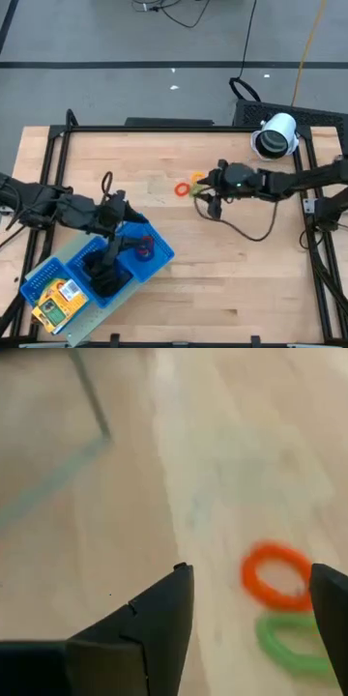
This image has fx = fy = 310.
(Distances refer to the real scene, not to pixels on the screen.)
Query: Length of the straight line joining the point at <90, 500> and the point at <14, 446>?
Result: 125 mm
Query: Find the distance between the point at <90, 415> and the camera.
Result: 366 mm
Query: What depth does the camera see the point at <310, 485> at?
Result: 258 mm
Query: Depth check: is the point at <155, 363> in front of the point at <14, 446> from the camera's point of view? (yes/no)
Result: no
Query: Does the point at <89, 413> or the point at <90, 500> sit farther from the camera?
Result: the point at <89, 413>
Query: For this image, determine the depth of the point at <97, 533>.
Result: 260 mm
